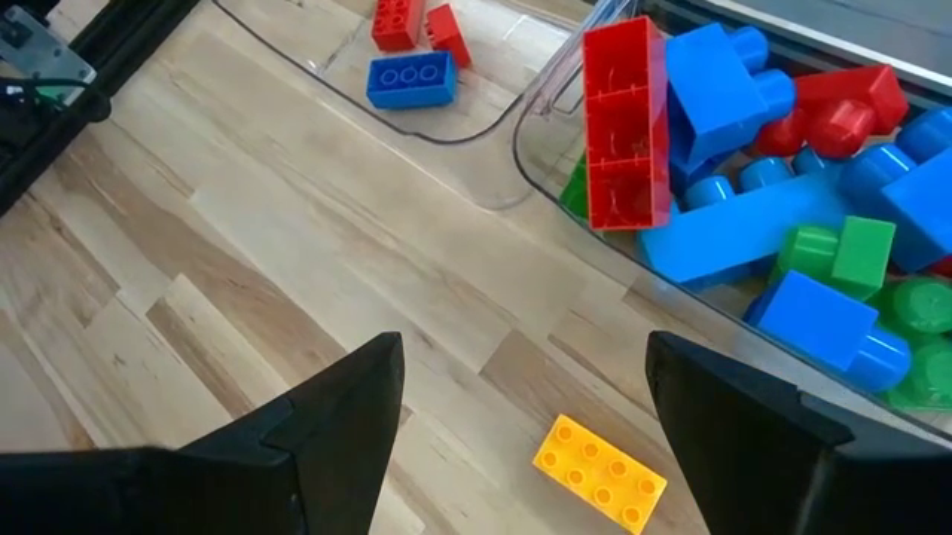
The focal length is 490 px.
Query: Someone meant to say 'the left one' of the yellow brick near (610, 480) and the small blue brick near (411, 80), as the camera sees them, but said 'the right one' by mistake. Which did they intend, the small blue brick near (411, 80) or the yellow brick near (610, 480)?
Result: the small blue brick
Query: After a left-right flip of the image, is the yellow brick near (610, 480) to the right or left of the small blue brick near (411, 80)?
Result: left
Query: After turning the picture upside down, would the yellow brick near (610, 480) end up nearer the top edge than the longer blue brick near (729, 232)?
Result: yes
